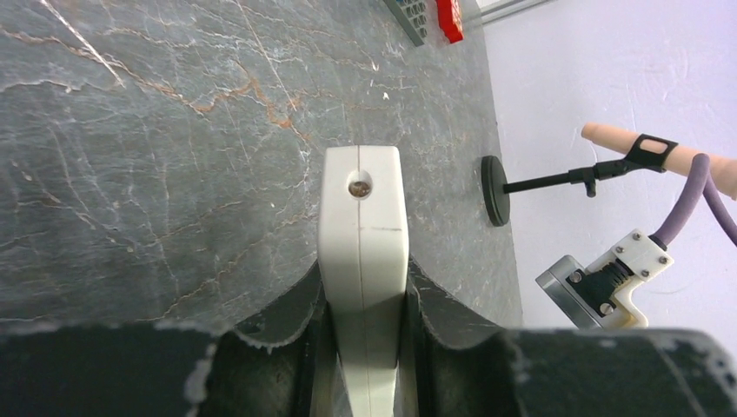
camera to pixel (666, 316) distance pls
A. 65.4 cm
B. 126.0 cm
A
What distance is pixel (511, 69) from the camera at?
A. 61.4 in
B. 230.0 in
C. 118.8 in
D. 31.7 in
D
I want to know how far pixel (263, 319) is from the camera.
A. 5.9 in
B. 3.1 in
B
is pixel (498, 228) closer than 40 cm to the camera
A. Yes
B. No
B
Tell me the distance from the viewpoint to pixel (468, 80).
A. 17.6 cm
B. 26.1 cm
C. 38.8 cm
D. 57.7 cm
D
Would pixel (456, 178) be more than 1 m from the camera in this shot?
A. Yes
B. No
B
